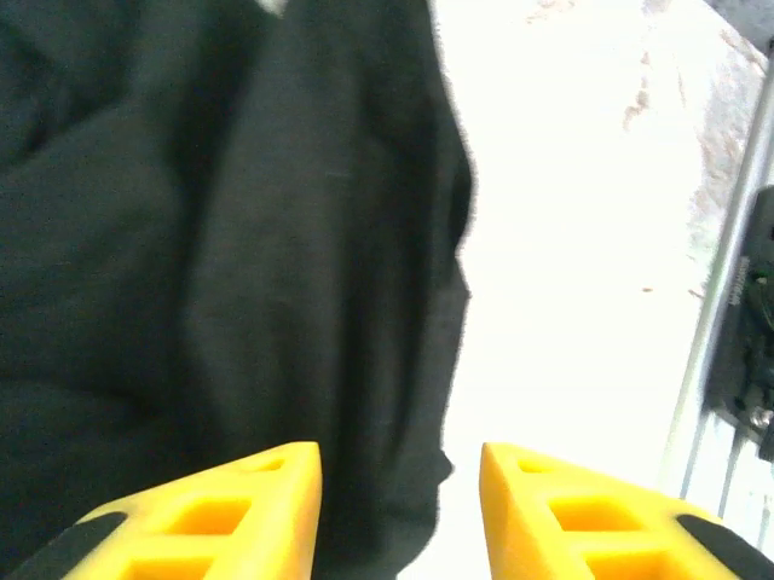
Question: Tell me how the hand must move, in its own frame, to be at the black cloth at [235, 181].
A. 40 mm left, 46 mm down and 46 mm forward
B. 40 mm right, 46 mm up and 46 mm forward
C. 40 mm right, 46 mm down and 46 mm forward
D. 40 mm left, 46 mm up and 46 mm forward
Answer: D

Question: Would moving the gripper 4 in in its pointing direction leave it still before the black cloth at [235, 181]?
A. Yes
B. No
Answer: B

